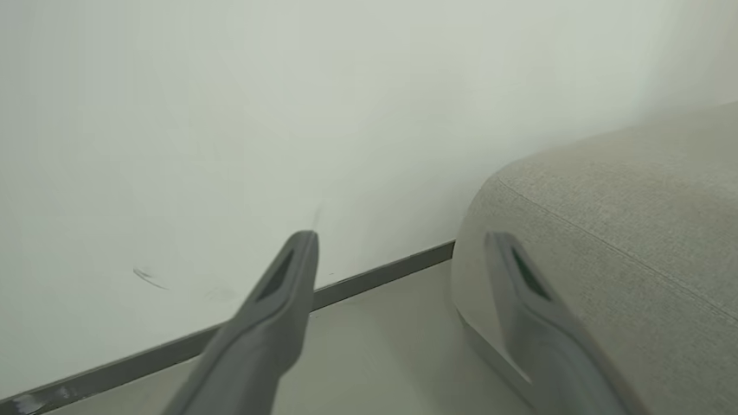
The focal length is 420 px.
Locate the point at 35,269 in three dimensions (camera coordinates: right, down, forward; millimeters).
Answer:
(-443, 83, 583)

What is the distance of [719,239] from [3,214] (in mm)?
804

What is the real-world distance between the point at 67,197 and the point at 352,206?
41.6 cm

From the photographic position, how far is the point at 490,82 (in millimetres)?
786

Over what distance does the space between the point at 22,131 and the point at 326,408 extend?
21.30 inches

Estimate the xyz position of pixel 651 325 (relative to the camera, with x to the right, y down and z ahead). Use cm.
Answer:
(26.5, 11.1, 36.5)

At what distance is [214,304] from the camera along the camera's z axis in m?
0.735

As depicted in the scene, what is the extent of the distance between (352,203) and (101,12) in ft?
1.460

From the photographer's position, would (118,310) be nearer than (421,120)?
Yes

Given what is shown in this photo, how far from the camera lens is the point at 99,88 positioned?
52.7 centimetres

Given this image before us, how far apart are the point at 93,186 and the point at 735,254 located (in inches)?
28.91

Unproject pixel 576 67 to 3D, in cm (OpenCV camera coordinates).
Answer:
(44.5, -30.4, 86.6)

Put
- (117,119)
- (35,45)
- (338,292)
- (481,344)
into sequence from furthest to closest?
(338,292), (481,344), (117,119), (35,45)

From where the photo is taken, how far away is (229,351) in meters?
0.074

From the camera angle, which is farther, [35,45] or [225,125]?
[225,125]

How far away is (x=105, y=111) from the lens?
54.1cm

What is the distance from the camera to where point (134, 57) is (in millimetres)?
529

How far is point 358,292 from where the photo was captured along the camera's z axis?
87.9 cm

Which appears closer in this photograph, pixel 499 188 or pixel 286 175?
pixel 499 188

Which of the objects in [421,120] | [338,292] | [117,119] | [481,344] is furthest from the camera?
[338,292]

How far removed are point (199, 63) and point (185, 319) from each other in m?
0.416

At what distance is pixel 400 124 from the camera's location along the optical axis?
74.2 cm

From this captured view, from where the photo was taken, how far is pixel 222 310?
0.746 metres
